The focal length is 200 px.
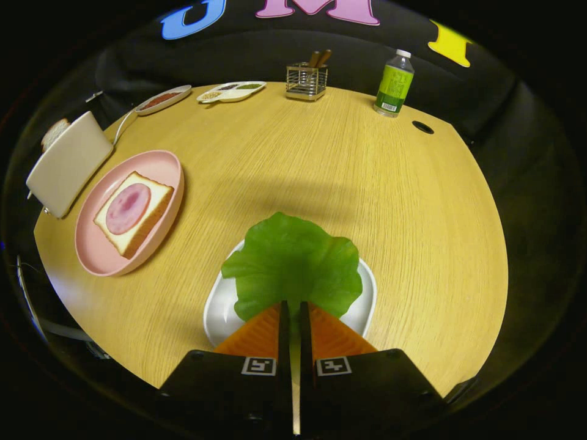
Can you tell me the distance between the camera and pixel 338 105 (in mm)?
369

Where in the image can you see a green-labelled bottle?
(394, 83)

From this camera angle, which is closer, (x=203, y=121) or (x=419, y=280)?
(x=419, y=280)

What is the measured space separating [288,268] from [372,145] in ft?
0.876

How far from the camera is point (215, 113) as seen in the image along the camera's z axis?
14.11 inches

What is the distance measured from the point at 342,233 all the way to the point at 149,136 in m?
0.481

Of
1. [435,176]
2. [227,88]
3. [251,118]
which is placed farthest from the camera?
[227,88]

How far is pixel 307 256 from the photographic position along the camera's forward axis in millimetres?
154

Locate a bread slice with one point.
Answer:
(53, 132)

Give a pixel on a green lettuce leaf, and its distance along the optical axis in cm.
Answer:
(292,263), 15.3 cm

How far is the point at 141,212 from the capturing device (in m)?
0.186

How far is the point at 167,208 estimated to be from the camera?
0.189 meters

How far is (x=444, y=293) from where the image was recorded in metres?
0.166

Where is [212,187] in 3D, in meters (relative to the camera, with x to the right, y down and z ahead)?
(-0.106, -0.050, 0.245)

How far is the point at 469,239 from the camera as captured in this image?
20.0 centimetres

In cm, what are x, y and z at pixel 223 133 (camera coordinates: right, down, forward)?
(-12.4, -17.7, 31.0)

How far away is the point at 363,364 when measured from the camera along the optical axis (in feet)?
0.187

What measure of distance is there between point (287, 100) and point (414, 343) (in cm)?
53.5

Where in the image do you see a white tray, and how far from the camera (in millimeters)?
(219, 311), 159 millimeters

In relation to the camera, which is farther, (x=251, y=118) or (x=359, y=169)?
(x=251, y=118)

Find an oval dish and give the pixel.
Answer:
[164, 99]

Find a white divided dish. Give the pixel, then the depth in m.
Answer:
[231,91], 0.403 m

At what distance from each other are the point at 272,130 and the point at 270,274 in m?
0.274
